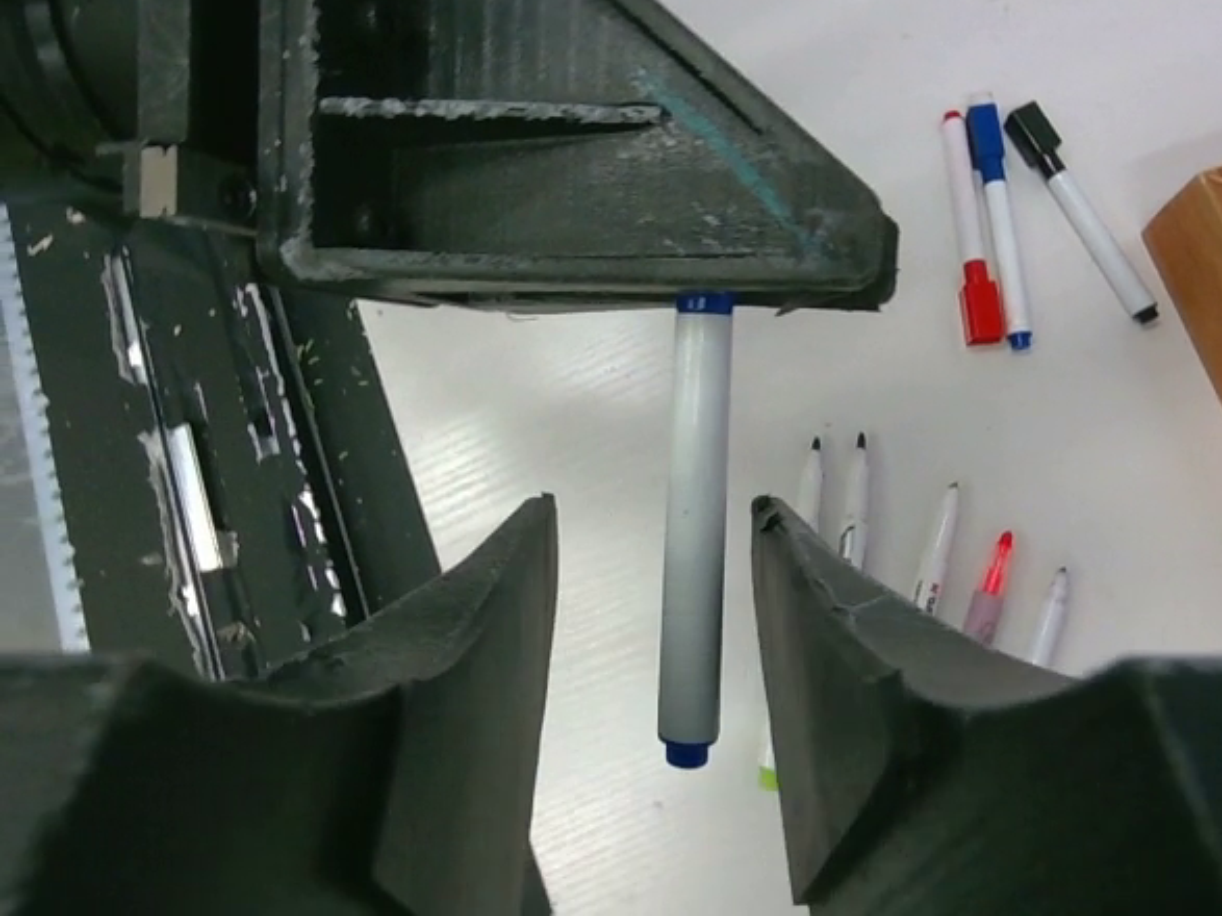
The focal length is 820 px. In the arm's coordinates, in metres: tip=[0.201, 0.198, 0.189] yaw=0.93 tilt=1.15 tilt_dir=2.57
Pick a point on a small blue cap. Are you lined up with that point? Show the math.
Small blue cap: at (681, 754)
Going straight down, the gripper lands at: (722, 573)
Gap right in the picture ~ 0.006 m (measured parallel to the ground, though from here the point appears left of the landing spot)
Gap up in the picture ~ -0.040 m
Picture right, in the arm's axes = (cos(yaw), sin(yaw)) = (cos(0.93), sin(0.93)) = (0.598, 0.802)
Picture up, in the arm's axes = (-sin(yaw), cos(yaw)) = (-0.802, 0.598)
Move = gap right * picture right + gap up * picture up = 0.006 * (0.598, 0.802) + (-0.040) * (-0.802, 0.598) = (0.036, -0.019) m
Target = tip + move = (0.201, 0.198) + (0.036, -0.019) = (0.237, 0.179) m
Distance to move = sqrt(0.036**2 + (-0.019)**2) = 0.041 m
Lined up (within 0.02 m)? 0.041 >= 0.02, so no
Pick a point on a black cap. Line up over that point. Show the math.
Black cap: at (1033, 136)
Going straight down, the gripper lands at: (722, 573)
Gap right in the picture ~ 0.134 m
Gap up in the picture ~ 0.178 m
Picture right, in the arm's axes = (cos(yaw), sin(yaw)) = (cos(0.93), sin(0.93)) = (0.598, 0.802)
Picture up, in the arm's axes = (-sin(yaw), cos(yaw)) = (-0.802, 0.598)
Move = gap right * picture right + gap up * picture up = 0.134 * (0.598, 0.802) + 0.178 * (-0.802, 0.598) = (-0.063, 0.214) m
Target = tip + move = (0.201, 0.198) + (-0.063, 0.214) = (0.138, 0.412) m
Distance to move = sqrt((-0.063)**2 + 0.214**2) = 0.223 m
Lined up before moving (within 0.02 m)? 0.223 >= 0.02, so no
